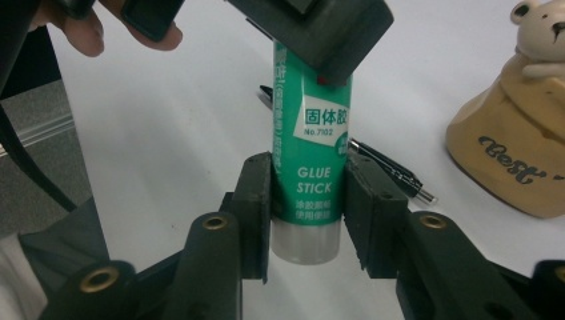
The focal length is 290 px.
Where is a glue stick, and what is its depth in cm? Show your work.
Location: (311, 104)
Edge pixels: (272, 152), (345, 154)
Span in the image = √((345 - 272)² + (154 - 152)²) = 73 px
Real span ≈ 2.2 cm
Depth = focal length · real span / span in the image = 290 · 2.2 / 73 = 8.7 cm
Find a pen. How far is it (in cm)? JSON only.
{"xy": [401, 175], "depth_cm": 17.8}
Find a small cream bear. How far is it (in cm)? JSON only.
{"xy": [539, 18], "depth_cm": 11.7}
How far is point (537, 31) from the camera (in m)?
0.117
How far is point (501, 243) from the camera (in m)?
0.160
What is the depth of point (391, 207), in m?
0.070
